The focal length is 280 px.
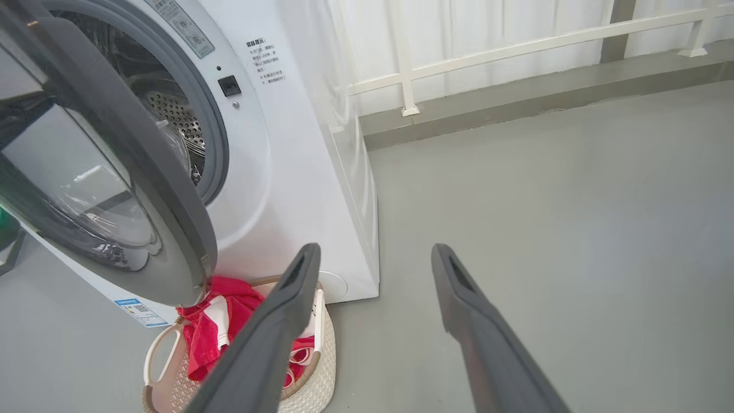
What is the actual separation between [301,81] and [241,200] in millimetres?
221

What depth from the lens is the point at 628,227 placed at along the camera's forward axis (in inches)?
22.35

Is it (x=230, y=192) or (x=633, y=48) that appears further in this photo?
(x=633, y=48)

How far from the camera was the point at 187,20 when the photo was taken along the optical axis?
30.7cm

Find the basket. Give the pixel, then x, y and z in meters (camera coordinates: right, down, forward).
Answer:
[324, 373], at (-0.061, 0.250, 0.414)

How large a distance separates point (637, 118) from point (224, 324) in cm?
121.0

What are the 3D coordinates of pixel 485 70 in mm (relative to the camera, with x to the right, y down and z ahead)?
(508, -568, 1192)

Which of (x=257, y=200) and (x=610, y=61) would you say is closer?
(x=257, y=200)

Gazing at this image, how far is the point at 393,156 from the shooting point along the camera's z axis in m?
1.071

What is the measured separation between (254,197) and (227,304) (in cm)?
18.5

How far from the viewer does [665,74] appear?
0.892 meters

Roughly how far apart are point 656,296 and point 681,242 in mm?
152

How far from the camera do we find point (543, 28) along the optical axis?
3.456 ft

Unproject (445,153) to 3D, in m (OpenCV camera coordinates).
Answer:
(0.281, -0.177, 0.993)

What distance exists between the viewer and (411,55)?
111.6 centimetres

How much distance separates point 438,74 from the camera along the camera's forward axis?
1204 millimetres

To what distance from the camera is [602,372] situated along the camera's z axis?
393 millimetres

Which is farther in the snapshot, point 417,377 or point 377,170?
point 377,170
